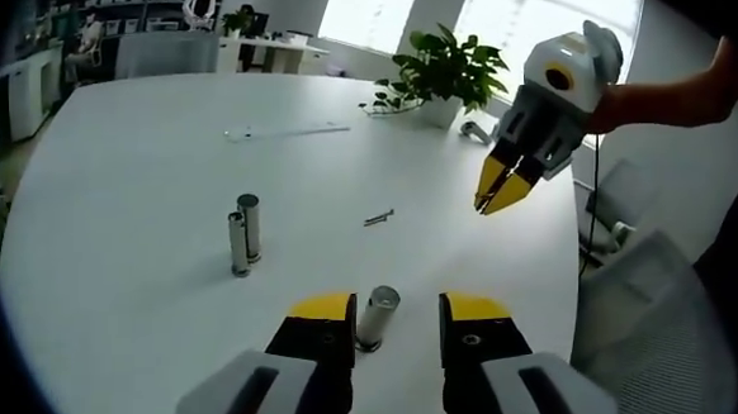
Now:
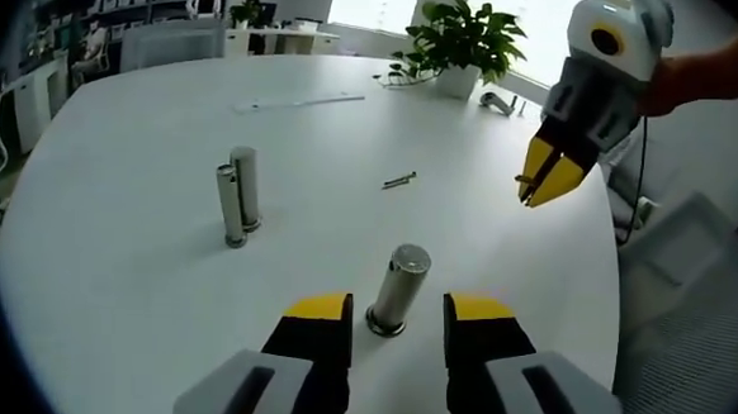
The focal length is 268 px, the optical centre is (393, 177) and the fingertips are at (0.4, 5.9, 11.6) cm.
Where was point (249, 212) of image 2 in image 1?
[252, 247]
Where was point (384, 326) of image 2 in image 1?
[364, 343]
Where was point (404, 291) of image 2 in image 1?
[379, 320]
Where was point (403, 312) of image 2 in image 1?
[379, 334]
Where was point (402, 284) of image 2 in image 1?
[378, 315]
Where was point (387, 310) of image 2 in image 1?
[366, 332]
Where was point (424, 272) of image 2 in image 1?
[394, 308]
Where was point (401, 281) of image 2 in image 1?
[377, 313]
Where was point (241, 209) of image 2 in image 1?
[247, 246]
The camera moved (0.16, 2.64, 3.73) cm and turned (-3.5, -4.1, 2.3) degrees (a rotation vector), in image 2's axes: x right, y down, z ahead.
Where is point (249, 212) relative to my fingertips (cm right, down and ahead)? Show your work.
Same point in image 1: (252, 247)
Lens distortion: too large to triangulate
Estimated depth ≈ 18.3 cm
Right of the camera ≈ -11.1 cm
Down from the camera ≈ 2.7 cm
From the fingertips = (right, down, depth) − fingertips = (-11.1, 2.7, 18.3) − (0.4, 5.9, 11.6) = (-11.5, -3.2, 6.7) cm
Between the fingers? no
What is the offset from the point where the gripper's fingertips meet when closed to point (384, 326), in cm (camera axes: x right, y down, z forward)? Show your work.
Same point in image 1: (364, 343)
Lens distortion: too large to triangulate
Estimated depth ≈ 14.5 cm
Right of the camera ≈ -0.5 cm
Down from the camera ≈ 9.1 cm
From the fingertips = (right, down, depth) − fingertips = (-0.5, 9.1, 14.5) − (0.4, 5.9, 11.6) = (-0.9, 3.2, 2.9) cm
Between the fingers? no
